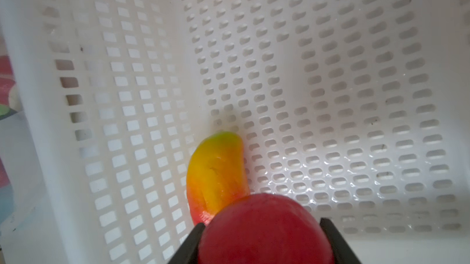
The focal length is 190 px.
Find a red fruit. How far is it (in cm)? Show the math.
Pixel: (266, 254)
Endpoints: (198, 246), (330, 246)
Size in the image = 330 - 198 = 132 px
Real size ~ 5.0 cm
Depth = focal length * real size / size in the image = 190 * 5.0 / 132 = 7.2 cm
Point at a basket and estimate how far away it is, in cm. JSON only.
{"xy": [360, 60], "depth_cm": 13.8}
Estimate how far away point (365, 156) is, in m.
0.145
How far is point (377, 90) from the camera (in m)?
0.137
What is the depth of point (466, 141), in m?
0.121
